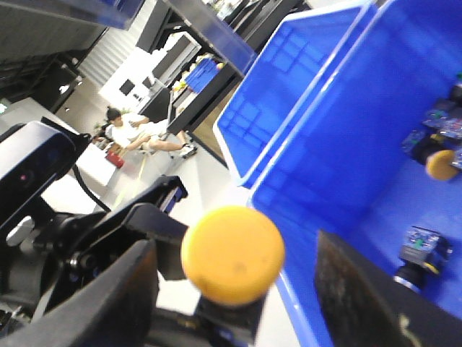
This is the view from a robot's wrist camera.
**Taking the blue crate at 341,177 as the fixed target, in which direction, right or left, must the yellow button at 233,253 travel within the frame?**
right

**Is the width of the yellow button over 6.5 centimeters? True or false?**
False.

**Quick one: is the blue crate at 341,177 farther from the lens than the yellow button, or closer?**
farther

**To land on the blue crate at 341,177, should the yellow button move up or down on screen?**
up

